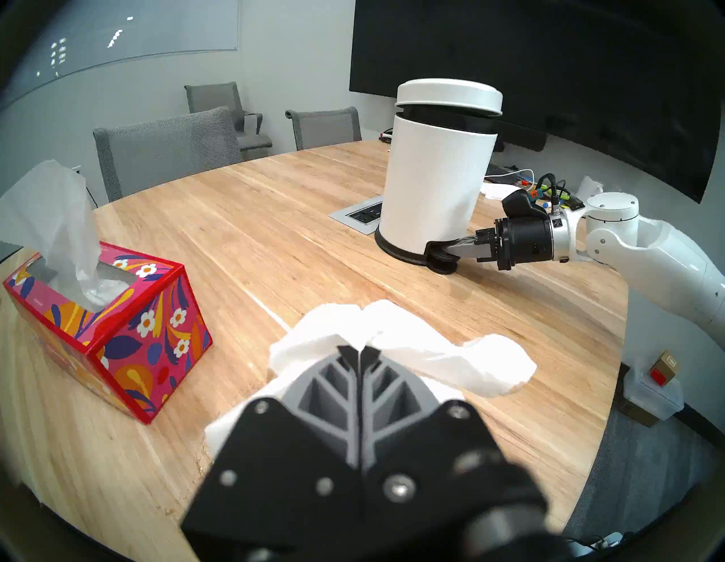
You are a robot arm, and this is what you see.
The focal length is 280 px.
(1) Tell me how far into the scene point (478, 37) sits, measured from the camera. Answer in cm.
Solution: about 90.5 centimetres
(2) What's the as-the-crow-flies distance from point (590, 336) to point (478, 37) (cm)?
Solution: about 116.0 centimetres
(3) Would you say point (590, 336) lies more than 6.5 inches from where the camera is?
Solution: yep
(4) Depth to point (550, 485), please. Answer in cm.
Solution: about 22.6 centimetres
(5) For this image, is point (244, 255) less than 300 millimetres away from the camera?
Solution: nope
